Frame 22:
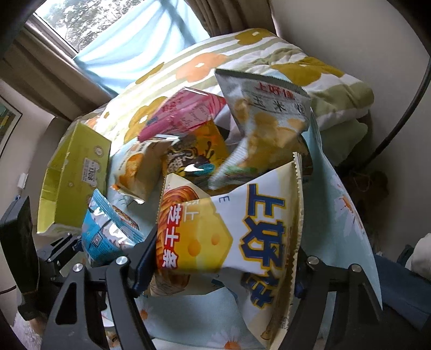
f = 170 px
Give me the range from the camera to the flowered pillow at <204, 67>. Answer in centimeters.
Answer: roughly 68.4 centimeters
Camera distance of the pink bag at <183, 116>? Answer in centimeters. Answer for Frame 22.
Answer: roughly 18.4 centimeters
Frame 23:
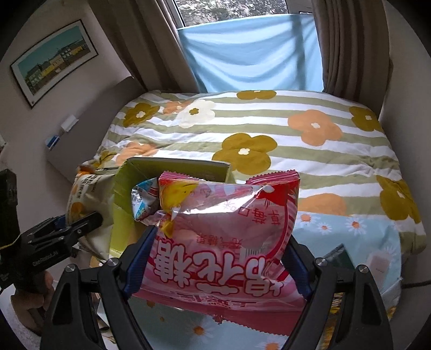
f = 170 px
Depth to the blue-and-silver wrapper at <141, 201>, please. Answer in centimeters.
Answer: roughly 37.0 centimeters
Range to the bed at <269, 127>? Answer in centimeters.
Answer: roughly 77.4 centimeters
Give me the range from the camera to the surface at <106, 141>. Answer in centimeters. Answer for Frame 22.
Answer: roughly 35.4 centimeters
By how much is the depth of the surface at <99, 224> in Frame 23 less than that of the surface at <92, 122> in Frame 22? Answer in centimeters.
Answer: 89.6 centimeters
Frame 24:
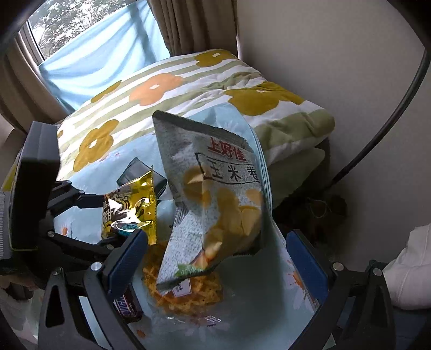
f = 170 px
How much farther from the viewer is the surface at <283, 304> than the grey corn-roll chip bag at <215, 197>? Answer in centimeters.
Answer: roughly 2.3 centimeters
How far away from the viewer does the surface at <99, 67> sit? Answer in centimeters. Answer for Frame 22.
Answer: roughly 94.1 centimeters
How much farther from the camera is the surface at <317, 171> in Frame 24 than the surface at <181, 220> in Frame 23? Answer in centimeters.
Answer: 52.0 centimeters
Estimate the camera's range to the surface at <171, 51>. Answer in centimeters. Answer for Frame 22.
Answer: roughly 104.8 centimeters
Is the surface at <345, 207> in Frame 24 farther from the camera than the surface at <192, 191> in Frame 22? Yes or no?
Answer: yes
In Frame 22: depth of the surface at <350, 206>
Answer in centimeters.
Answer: roughly 10.4 centimeters
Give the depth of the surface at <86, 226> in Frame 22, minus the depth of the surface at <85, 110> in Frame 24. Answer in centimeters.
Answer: -62.5 centimeters
